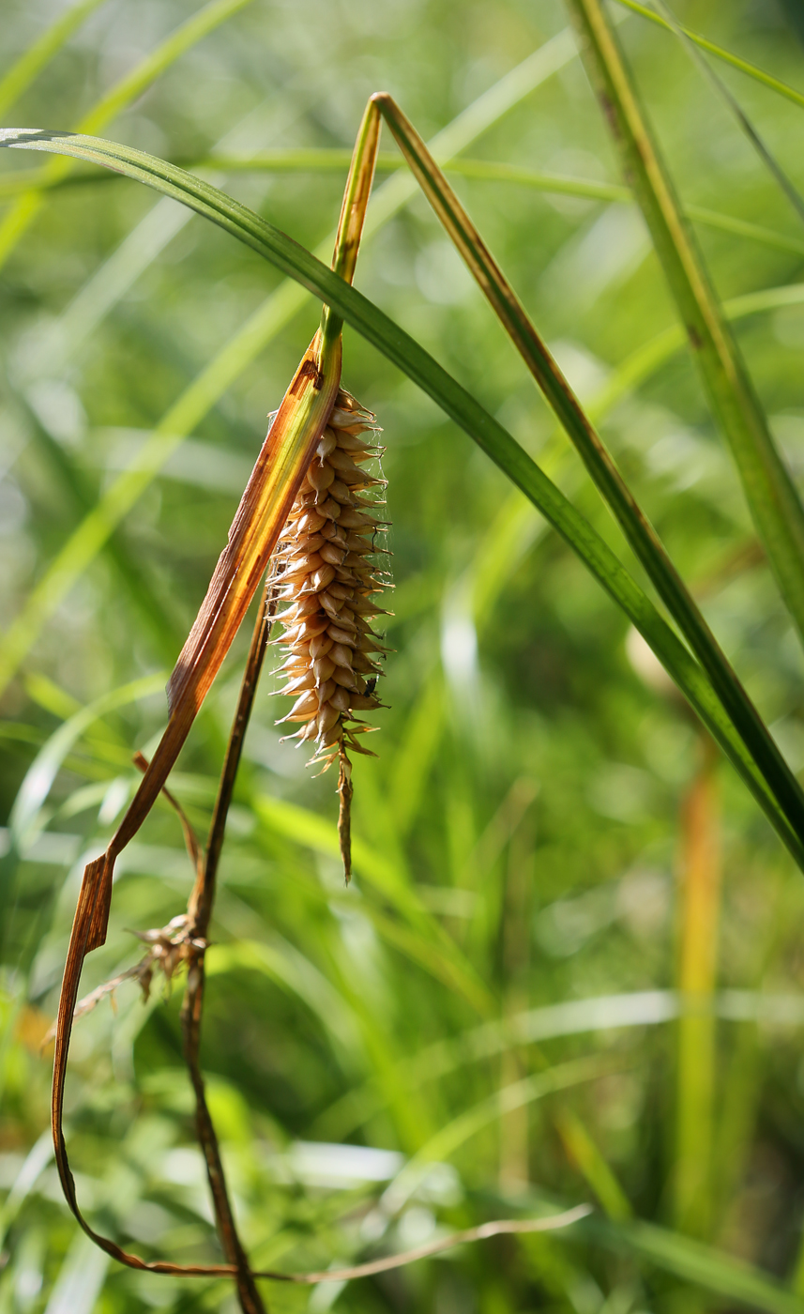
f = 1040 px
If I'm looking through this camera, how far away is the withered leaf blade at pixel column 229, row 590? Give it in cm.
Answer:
Maybe 12 cm.
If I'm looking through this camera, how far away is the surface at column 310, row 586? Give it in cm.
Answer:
Maybe 12 cm.
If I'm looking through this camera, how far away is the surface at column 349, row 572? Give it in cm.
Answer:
Maybe 12 cm.
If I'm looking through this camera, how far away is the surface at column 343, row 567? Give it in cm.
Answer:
Maybe 12 cm.
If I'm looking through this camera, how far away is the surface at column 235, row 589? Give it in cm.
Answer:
Maybe 12 cm.
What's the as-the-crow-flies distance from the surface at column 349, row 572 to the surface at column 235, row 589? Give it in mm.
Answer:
Just about 14 mm.
